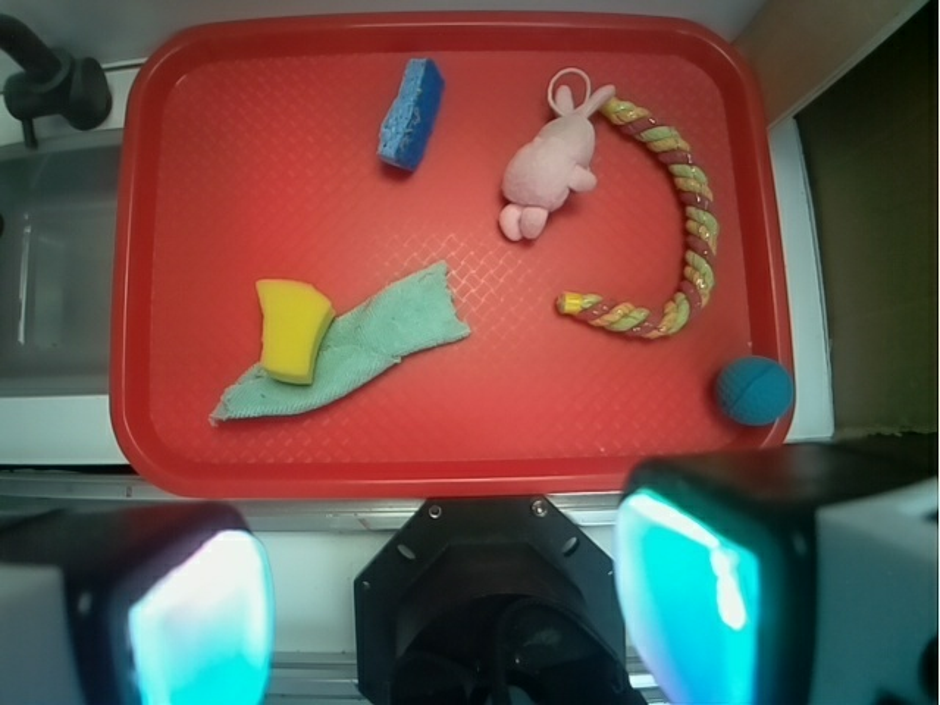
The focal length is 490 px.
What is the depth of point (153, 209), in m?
0.29
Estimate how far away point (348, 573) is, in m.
0.28
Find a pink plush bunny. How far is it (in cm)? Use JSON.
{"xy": [547, 162], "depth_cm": 26.4}
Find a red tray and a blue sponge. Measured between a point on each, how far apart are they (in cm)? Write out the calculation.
Red tray: pixel (163, 442), depth: about 28.1 cm
Blue sponge: pixel (411, 115), depth: about 28.1 cm
Difference in the image plane: about 24.3 cm
Depth difference = 28.1 - 28.1 = 0.0 cm
Distance = sqrt(difference in the image plane^2 + depth difference^2) = sqrt(24.3^2 + 0.0^2) = 24.3 cm
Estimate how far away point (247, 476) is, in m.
0.27
